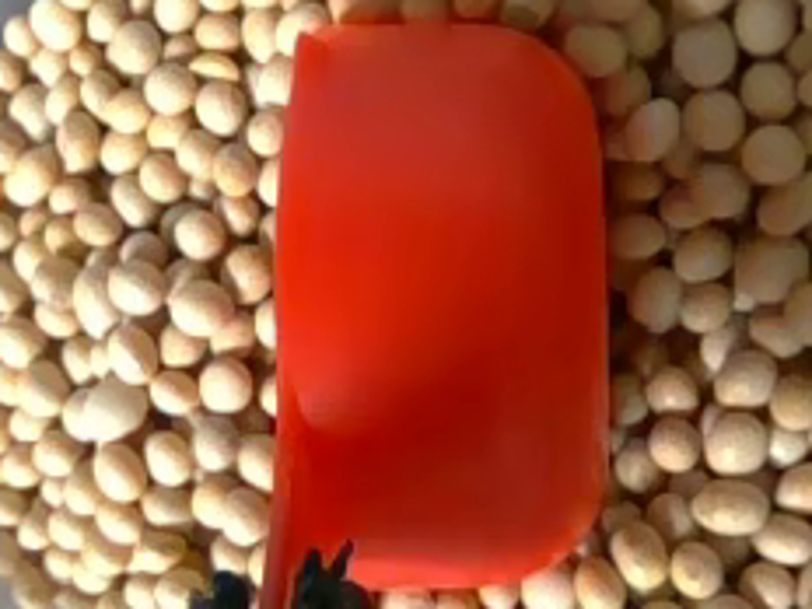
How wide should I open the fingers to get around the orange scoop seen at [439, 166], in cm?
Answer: About 3.2cm, judging by the image.
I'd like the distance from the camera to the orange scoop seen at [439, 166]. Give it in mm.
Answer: 112mm.
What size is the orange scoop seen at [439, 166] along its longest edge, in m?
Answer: 0.057m.
